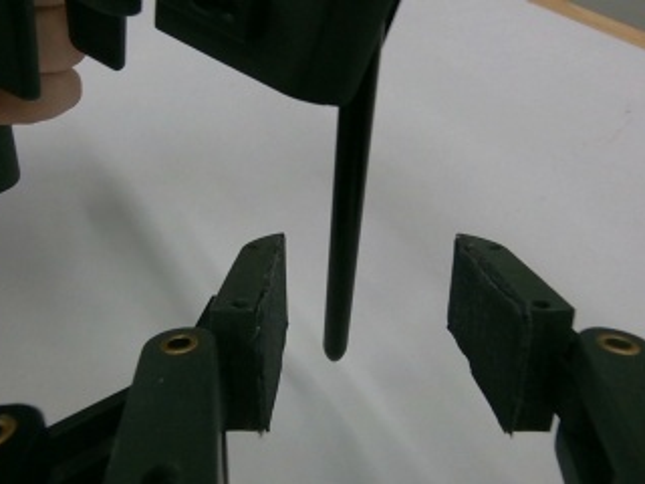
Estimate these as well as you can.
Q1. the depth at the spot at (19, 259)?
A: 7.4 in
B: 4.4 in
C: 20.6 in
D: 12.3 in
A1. A

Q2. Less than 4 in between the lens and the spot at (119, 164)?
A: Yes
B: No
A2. B

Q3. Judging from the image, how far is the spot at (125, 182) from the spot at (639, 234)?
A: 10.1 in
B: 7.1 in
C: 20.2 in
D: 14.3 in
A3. A

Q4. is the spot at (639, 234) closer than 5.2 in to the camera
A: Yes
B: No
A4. B

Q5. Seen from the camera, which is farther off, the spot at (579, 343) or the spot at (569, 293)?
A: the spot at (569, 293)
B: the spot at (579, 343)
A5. A

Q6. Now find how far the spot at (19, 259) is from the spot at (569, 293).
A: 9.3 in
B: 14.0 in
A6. A

